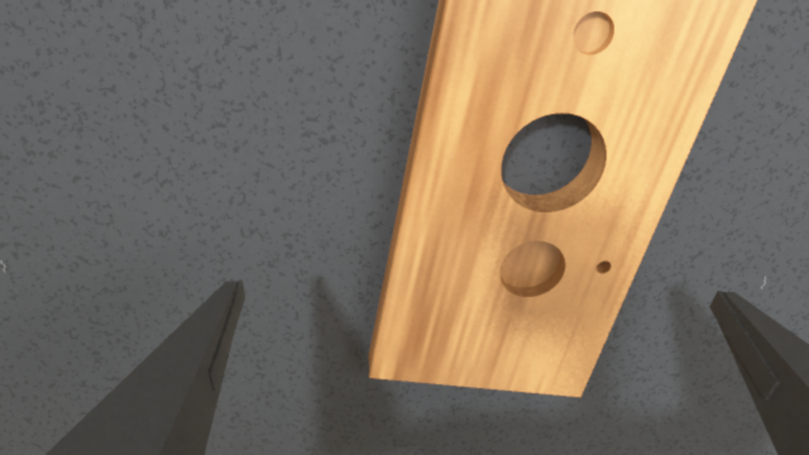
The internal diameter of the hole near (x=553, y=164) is 3cm.
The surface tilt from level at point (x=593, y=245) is 0 deg.
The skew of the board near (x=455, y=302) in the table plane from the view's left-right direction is 80 deg.
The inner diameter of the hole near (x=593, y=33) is 1cm.
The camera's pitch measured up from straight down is 29 deg.
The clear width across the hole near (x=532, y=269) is 2cm.
